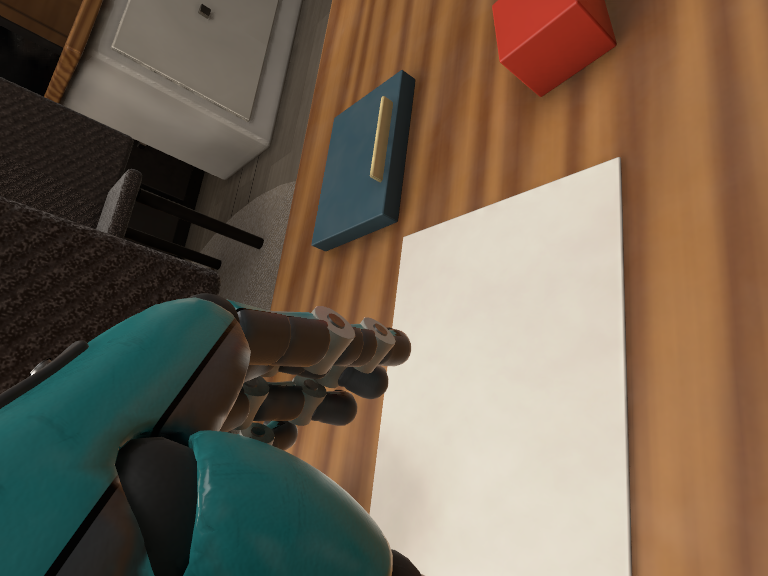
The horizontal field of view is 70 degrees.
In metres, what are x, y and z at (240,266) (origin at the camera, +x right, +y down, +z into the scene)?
(-0.546, -0.082, 2.084)

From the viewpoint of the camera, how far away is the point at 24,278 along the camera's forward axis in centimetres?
67.1

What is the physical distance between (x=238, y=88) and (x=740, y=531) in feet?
7.372

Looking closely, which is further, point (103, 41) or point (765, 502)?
point (103, 41)

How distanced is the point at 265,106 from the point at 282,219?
0.627 meters

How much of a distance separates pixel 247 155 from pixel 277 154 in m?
0.221

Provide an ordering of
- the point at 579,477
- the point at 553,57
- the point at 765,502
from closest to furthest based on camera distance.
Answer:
the point at 765,502 → the point at 579,477 → the point at 553,57

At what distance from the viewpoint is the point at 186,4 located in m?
2.093

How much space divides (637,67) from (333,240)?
34.3 cm

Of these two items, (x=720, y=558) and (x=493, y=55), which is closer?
(x=720, y=558)

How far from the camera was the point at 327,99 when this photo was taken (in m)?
0.786

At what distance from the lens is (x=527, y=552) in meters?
0.334

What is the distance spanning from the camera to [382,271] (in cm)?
54.9

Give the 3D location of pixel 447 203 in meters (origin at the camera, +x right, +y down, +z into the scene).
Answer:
(0.058, -0.078, 0.503)

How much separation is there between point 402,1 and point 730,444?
2.081 feet

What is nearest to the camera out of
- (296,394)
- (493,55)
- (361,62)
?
(296,394)

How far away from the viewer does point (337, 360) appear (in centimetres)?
11.6

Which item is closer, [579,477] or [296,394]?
[296,394]

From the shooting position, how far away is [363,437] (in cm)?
49.1

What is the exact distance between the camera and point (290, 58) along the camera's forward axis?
7.898 ft

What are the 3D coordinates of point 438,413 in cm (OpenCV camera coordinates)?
(4.2, 9.8, 42.6)

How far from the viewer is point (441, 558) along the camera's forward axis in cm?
38.2

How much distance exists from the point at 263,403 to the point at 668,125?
13.35 inches
